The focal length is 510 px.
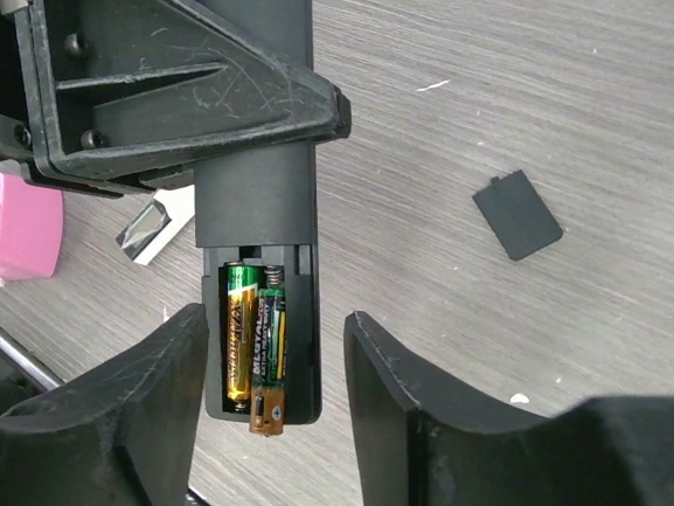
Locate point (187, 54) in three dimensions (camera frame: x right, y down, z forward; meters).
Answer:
(-0.044, -0.058, 0.146)

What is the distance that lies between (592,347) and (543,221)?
8.9 centimetres

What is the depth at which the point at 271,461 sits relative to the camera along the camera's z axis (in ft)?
1.24

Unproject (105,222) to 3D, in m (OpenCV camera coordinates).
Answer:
(-0.220, -0.029, 0.461)

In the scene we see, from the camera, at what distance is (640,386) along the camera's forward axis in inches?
13.12

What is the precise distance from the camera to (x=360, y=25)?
0.44 meters

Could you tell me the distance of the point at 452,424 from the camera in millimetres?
67

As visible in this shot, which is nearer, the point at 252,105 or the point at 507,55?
the point at 252,105

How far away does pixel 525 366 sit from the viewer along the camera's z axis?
1.151ft

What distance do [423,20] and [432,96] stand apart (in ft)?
0.23

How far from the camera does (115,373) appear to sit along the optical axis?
90 millimetres

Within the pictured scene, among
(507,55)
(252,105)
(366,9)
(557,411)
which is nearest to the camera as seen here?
(252,105)

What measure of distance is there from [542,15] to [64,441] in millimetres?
442

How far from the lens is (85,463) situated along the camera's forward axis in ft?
0.19

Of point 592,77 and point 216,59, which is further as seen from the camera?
point 592,77

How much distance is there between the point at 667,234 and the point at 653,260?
0.02 meters

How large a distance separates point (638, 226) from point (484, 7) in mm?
203

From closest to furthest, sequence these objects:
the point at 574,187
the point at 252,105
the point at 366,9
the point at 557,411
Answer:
the point at 252,105
the point at 557,411
the point at 574,187
the point at 366,9

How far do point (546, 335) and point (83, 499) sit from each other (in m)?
0.34

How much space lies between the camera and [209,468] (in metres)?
0.39

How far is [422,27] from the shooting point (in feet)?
1.39

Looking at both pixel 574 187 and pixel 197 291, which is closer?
pixel 574 187

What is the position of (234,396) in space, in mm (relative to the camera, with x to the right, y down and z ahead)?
(-32, 44, 151)
